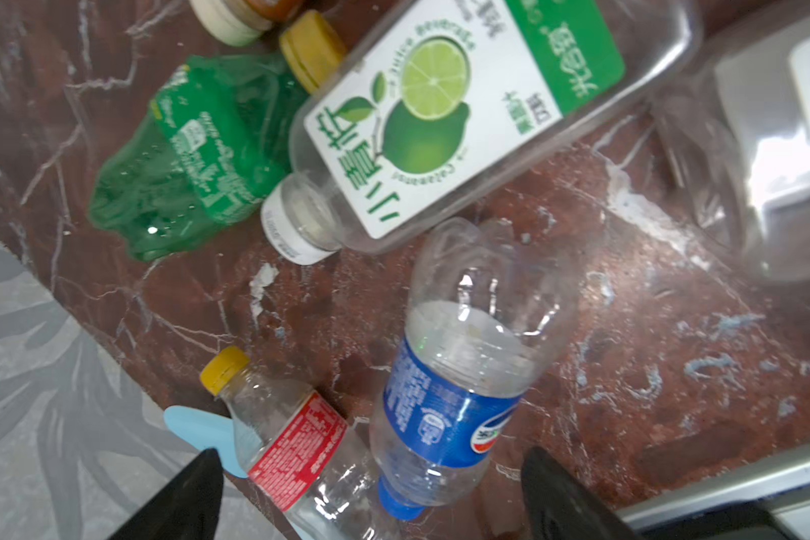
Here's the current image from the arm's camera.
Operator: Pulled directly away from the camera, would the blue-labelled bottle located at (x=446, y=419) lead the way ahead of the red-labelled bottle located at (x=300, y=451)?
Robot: no
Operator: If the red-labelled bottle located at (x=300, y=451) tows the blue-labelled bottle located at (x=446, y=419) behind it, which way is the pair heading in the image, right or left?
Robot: left
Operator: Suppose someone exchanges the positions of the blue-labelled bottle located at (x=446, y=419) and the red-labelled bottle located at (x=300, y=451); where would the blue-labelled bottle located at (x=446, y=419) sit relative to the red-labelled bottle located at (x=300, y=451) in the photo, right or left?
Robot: left
